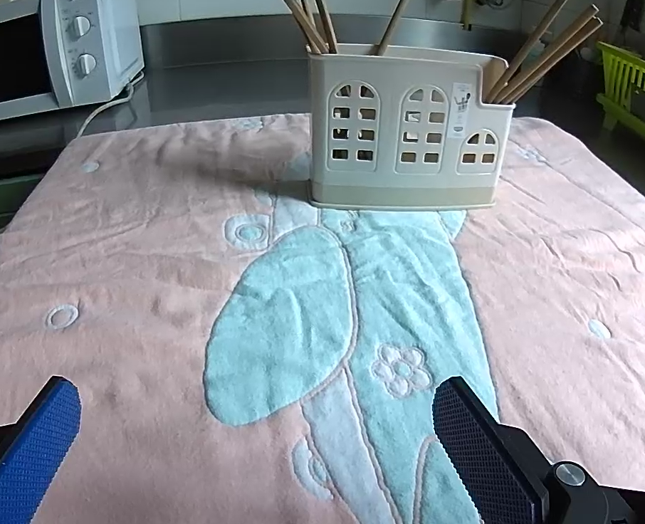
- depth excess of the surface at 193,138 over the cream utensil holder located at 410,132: 0.175 m
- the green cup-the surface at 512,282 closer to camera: not in this picture
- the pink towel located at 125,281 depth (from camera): 0.311 m
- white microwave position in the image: 25,57
